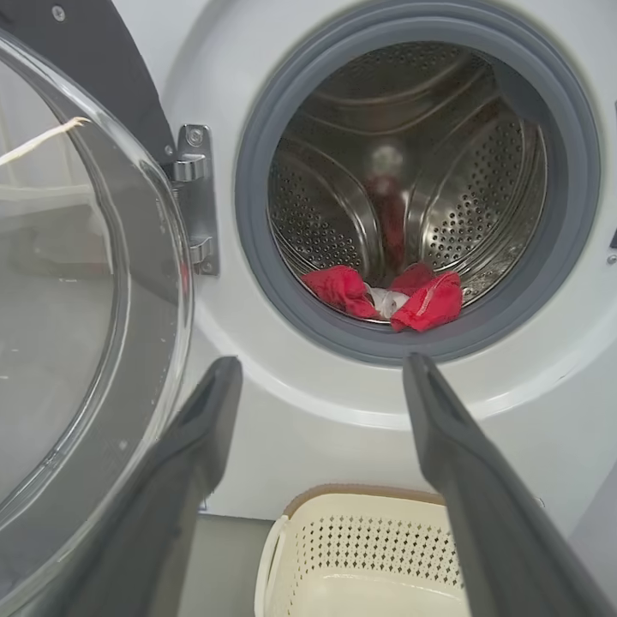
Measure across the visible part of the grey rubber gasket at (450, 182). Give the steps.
Actual size ~ 32.5 cm
Edge pixels: (236, 182), (599, 182)
Size in pixels = 599 - 236 = 363 px
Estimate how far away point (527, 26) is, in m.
0.314
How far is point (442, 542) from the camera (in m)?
0.520
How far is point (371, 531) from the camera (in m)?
0.534
